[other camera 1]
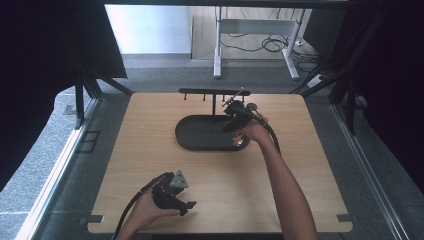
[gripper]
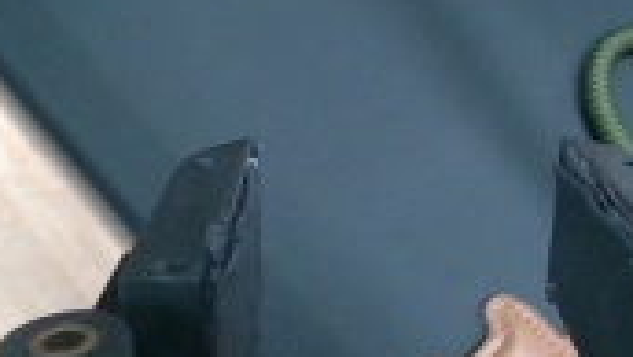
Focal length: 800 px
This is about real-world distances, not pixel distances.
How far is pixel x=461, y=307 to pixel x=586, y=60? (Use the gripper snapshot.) 7.4 centimeters
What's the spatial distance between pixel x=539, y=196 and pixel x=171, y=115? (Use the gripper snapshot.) 9.8 centimeters
